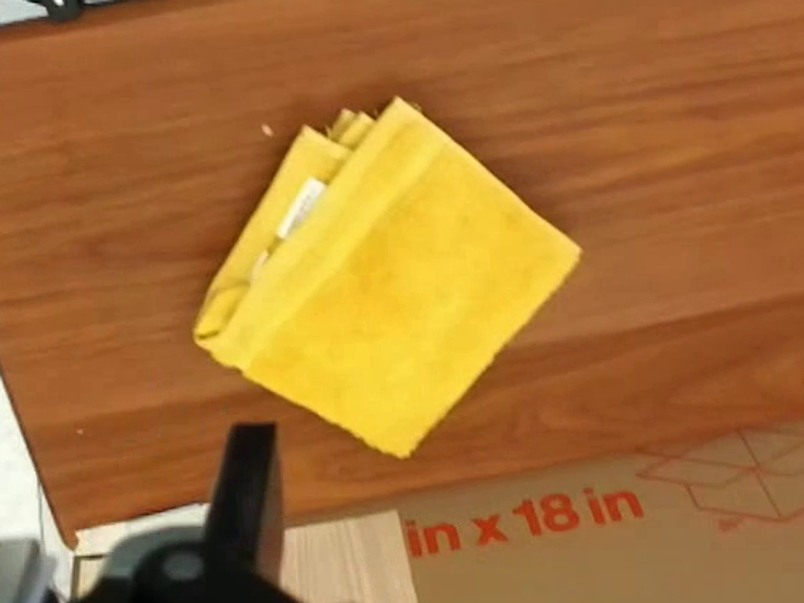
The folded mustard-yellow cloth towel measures 7.1 inches across.
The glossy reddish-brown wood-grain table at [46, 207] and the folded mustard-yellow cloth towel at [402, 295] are 8.4 inches apart.
